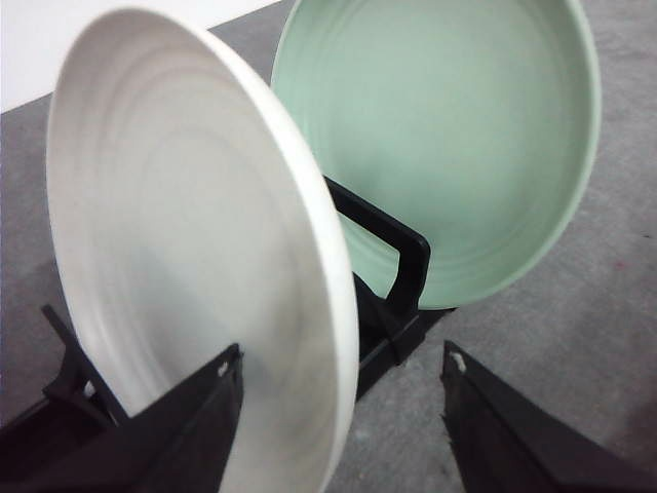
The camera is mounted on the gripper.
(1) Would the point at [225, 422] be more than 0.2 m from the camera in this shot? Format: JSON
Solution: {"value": false}
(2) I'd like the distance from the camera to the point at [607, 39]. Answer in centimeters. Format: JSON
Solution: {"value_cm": 54}
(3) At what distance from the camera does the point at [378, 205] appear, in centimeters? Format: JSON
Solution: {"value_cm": 30}
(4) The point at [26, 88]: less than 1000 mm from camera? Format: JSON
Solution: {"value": true}
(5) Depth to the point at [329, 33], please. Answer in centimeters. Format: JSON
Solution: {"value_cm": 29}
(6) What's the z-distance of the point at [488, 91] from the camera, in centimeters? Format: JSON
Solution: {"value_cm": 24}
